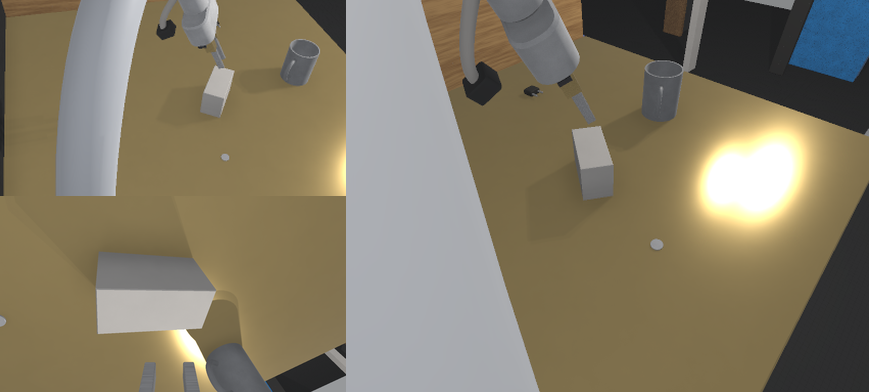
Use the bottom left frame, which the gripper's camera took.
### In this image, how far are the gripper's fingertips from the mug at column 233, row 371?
23.5 cm

